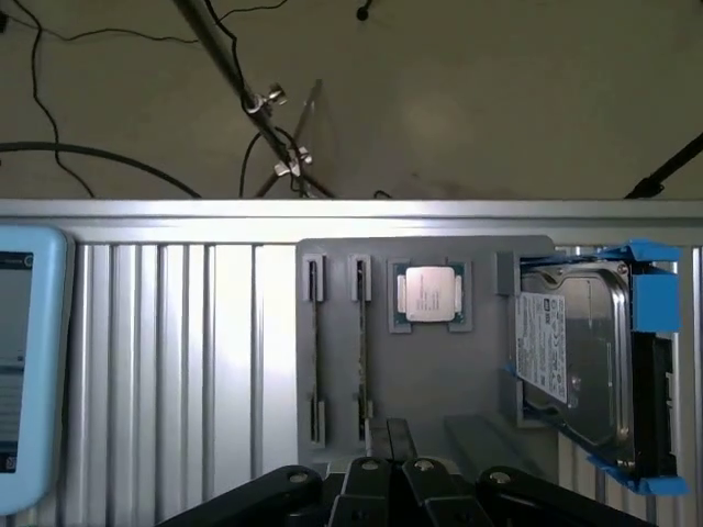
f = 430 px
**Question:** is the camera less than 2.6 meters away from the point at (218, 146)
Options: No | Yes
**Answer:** Yes

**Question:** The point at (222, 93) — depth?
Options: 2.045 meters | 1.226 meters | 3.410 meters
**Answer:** 1.226 meters

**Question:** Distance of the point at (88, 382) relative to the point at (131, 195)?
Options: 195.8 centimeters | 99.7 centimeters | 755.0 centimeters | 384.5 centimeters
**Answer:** 99.7 centimeters

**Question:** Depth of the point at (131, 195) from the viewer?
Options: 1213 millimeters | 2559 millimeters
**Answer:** 1213 millimeters

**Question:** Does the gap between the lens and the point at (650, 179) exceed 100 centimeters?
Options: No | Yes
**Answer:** No

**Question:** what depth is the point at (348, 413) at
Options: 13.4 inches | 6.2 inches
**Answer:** 13.4 inches

